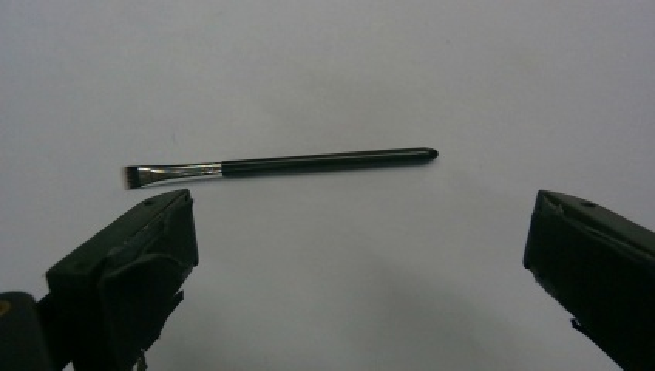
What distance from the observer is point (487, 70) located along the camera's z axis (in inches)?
7.44

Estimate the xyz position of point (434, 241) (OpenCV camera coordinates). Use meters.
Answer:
(0.049, 0.026, 0.151)

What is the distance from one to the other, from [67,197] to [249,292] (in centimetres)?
10.3

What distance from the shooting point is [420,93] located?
182mm

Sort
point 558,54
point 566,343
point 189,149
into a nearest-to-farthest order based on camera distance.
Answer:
point 566,343 → point 189,149 → point 558,54

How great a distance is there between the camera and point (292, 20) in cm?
20.7

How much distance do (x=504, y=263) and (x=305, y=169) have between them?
3.93 inches

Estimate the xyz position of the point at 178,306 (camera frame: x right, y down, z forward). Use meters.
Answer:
(-0.063, 0.052, 0.142)

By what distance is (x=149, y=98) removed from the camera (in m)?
0.184

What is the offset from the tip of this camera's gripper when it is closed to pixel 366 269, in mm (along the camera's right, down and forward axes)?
(9, 30, 34)

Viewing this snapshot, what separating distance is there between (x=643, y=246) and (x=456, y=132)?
0.387ft

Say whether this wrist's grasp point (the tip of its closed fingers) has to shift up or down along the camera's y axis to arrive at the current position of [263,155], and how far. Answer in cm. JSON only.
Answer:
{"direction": "up", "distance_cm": 2.1}

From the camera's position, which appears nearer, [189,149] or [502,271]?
[502,271]

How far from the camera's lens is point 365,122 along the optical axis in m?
0.175

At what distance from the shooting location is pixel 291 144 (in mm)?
171

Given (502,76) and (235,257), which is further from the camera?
(502,76)

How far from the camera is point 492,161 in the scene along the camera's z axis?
16.6 cm

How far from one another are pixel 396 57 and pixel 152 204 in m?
0.159

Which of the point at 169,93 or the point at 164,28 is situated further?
the point at 164,28

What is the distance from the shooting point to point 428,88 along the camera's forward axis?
18.4 cm

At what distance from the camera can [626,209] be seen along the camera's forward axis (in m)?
0.157

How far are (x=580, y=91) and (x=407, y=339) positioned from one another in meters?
0.162

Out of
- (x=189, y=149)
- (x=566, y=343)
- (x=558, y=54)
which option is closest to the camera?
(x=566, y=343)

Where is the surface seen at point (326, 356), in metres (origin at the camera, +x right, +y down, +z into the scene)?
(0.000, 0.069, 0.135)

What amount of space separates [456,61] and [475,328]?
0.141 meters

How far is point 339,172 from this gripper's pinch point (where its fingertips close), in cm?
5.3

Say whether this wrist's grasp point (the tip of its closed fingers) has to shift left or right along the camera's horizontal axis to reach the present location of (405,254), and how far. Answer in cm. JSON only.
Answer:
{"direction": "right", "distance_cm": 2.6}
